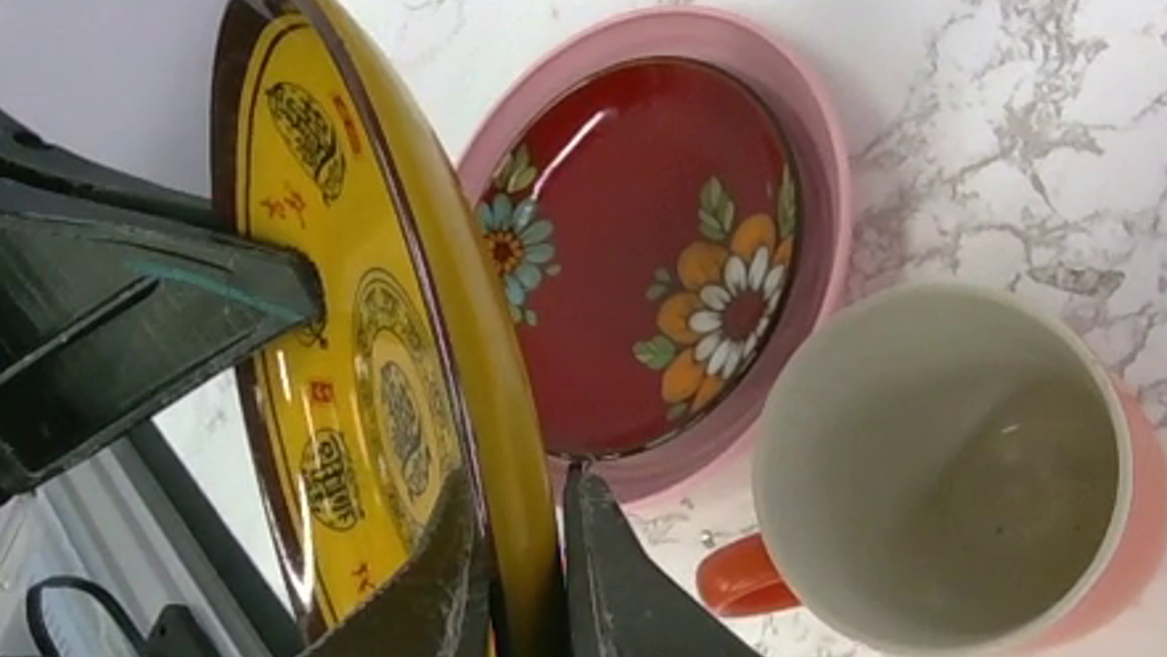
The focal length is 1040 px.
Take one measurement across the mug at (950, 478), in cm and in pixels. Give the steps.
Real size ≈ 7.9 cm
Endpoints: (911, 655), (992, 293)
Size in pixels = √((992 − 911)² + (655 − 293)²) = 371 px
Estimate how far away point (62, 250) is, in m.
0.215
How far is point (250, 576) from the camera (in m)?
0.538
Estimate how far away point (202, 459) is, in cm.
58.8
